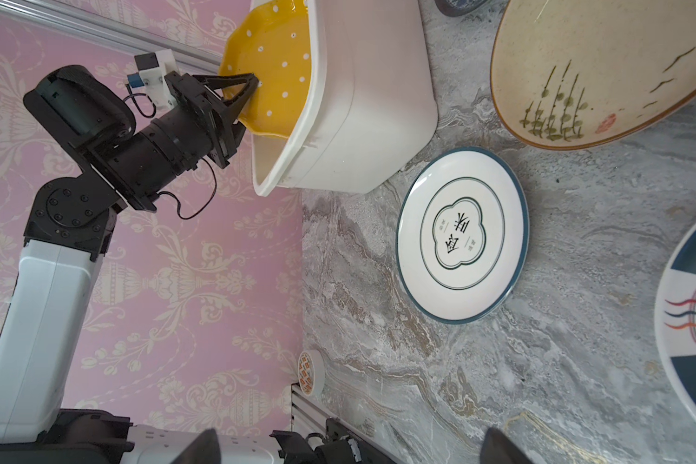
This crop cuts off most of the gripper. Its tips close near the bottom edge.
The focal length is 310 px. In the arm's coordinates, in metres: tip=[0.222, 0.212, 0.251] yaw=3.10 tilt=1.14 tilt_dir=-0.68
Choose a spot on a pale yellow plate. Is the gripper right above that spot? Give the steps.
Pale yellow plate: at (601, 62)
Going straight down, the gripper lands at: (657, 371)
Offset right in the picture ≈ -0.010 m
Offset up in the picture ≈ 0.216 m
Picture right, in the arm's axes = (cos(yaw), sin(yaw)) = (cos(3.10), sin(3.10)) = (-0.999, 0.042)
Picture up, in the arm's axes = (-sin(yaw), cos(yaw)) = (-0.042, -0.999)
Move = offset right · picture right + offset up · picture up = -0.010 · (-0.999, 0.042) + 0.216 · (-0.042, -0.999) = (0.001, -0.216) m
New position = tip + move = (0.222, 0.212) + (0.001, -0.216) = (0.223, -0.004) m
Distance to move = √(0.001² + (-0.216)²) = 0.216 m
Lined up (within 0.02 m)? 0.216 ≥ 0.02, so no
